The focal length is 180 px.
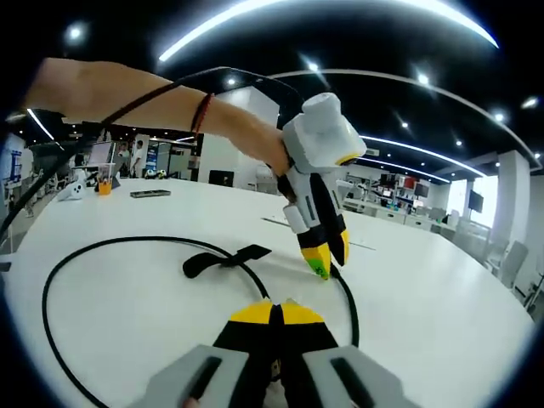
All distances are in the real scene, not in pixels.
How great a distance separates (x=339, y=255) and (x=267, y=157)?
0.15 m

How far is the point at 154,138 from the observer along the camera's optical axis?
468.7 cm

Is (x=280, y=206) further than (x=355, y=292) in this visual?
Yes

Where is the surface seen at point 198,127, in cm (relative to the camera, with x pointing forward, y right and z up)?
(17.6, -8.7, 10.4)

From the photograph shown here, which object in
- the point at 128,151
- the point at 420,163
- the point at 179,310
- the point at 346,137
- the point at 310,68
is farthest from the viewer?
the point at 420,163

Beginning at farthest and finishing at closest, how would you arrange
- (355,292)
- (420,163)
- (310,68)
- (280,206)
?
(420,163), (310,68), (280,206), (355,292)

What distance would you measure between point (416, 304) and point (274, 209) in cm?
52.4

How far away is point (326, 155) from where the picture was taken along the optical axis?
154mm

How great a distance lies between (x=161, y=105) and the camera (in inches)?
5.63

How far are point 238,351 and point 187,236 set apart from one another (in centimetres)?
24.5

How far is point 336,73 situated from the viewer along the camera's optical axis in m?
2.09

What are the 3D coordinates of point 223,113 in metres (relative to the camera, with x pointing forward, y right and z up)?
(0.172, -0.056, 0.118)

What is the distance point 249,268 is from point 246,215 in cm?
29.2

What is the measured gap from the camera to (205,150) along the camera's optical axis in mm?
3083

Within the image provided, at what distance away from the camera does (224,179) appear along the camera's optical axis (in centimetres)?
274.4

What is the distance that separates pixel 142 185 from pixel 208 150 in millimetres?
2521

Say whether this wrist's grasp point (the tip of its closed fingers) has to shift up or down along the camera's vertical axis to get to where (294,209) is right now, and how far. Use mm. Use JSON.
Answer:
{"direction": "up", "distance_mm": 63}

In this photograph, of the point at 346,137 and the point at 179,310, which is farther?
the point at 346,137

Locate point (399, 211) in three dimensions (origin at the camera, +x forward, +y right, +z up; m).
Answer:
(1.818, 1.538, 0.077)

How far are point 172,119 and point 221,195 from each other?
0.64 metres

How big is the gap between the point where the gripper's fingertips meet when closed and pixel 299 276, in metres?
0.08

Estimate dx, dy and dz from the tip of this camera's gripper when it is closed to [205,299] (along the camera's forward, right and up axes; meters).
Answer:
(0.009, -0.071, -0.016)

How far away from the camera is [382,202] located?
2.30 m

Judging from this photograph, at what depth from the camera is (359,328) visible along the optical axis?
0.390 feet

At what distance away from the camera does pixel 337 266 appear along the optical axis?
240 millimetres

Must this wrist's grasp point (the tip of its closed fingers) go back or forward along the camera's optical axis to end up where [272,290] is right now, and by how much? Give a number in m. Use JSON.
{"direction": "forward", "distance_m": 0.041}

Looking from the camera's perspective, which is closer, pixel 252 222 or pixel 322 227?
pixel 322 227
